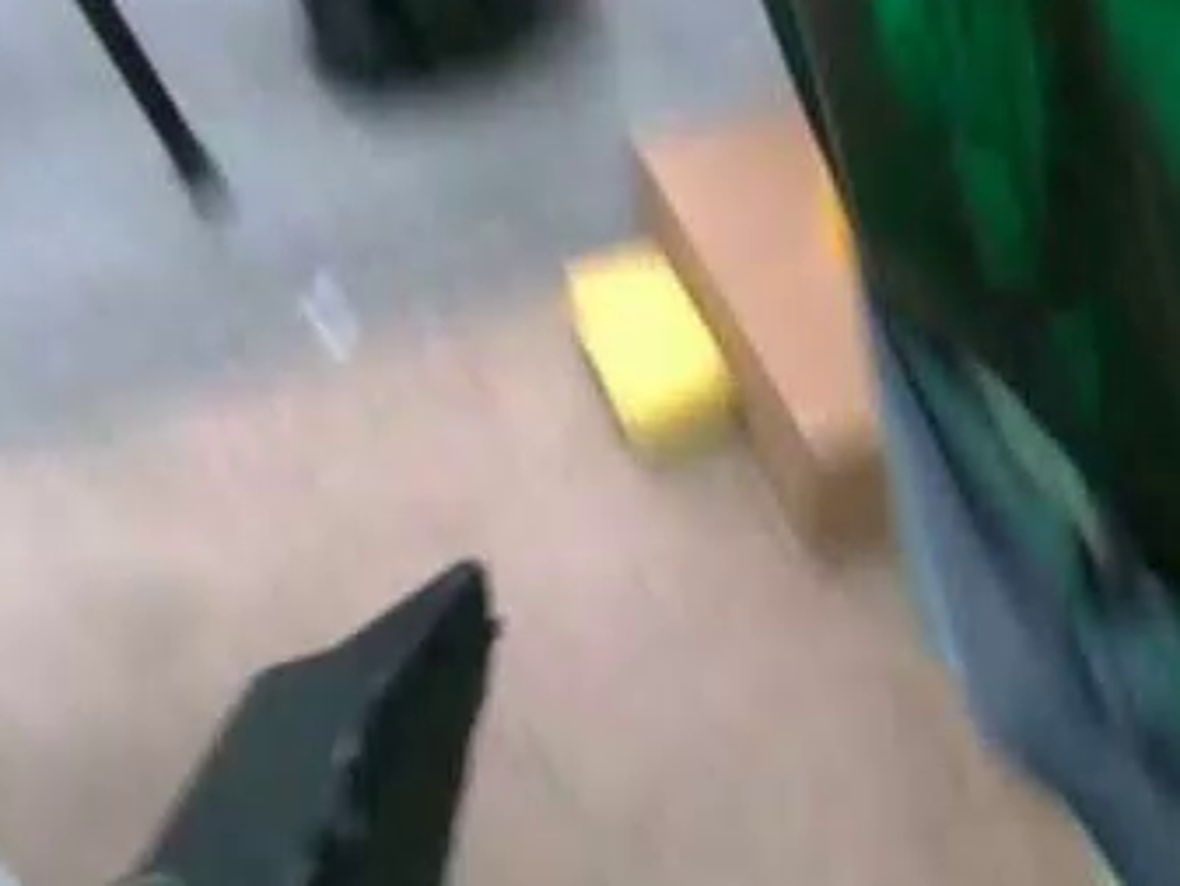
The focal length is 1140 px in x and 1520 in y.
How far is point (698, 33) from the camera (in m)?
1.014
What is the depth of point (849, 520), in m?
0.636
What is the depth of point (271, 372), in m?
0.713
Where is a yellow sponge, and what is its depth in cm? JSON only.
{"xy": [646, 334], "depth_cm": 71.0}
